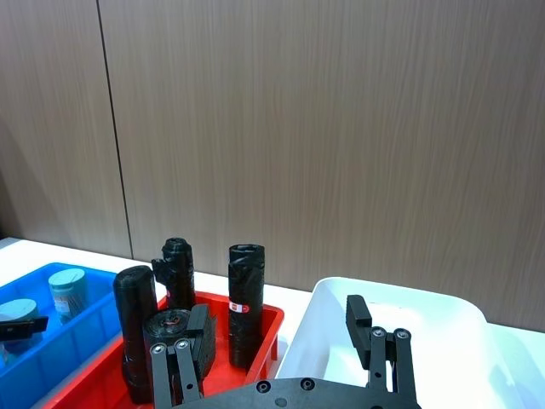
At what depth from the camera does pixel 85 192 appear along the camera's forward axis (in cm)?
72.5

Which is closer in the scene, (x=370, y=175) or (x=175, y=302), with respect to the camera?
(x=175, y=302)

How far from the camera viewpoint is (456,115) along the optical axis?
46.9 centimetres

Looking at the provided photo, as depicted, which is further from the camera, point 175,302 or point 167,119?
point 167,119

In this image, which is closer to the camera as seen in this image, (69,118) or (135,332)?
(135,332)

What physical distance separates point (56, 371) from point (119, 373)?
9.0cm

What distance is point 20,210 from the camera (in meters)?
0.80

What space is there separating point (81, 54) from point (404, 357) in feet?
2.41

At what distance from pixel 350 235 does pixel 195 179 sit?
30.3 cm

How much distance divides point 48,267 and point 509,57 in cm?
75.5

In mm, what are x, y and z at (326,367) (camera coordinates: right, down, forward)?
(75, 220, 450)

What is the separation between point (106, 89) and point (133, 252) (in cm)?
33.9

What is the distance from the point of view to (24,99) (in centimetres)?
70.2

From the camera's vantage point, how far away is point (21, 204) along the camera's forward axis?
0.80m

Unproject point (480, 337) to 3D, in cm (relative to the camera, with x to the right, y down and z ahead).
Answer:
(23.3, 14.7, 36.8)

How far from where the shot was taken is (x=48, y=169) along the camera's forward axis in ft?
2.42

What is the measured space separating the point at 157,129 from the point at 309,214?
326 mm

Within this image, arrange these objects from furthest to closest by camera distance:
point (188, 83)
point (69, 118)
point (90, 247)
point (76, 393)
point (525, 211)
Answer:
point (90, 247) > point (69, 118) > point (188, 83) > point (525, 211) > point (76, 393)

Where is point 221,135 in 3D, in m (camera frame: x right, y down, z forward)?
(-0.087, -0.123, 0.595)

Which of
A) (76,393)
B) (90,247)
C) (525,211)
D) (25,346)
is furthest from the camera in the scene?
(90,247)

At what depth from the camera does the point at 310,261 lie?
61.4cm

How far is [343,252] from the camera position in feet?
1.93

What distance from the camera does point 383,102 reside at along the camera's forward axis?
496mm
